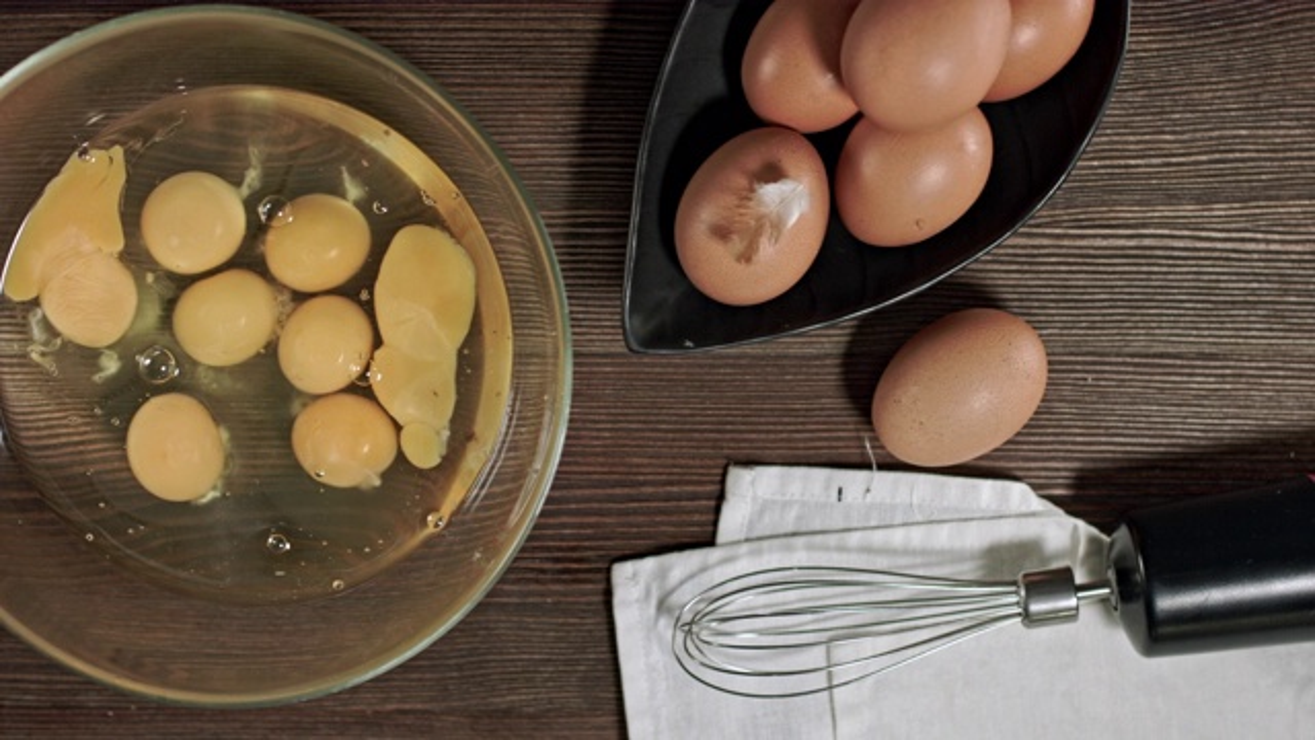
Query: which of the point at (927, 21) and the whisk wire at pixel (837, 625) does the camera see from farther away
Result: the whisk wire at pixel (837, 625)
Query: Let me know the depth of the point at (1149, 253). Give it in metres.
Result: about 0.730 metres
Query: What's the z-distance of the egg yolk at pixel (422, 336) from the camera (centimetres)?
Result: about 69.6 centimetres
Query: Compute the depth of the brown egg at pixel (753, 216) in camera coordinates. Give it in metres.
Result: about 0.668 metres
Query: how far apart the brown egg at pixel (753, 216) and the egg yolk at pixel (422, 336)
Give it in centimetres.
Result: about 11.7 centimetres
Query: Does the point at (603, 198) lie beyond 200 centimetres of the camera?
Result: nope
